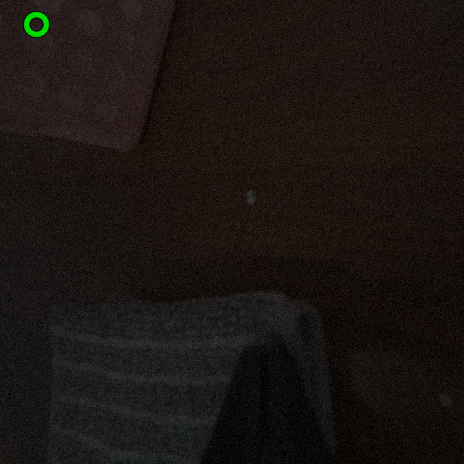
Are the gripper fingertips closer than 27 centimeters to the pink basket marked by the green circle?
yep
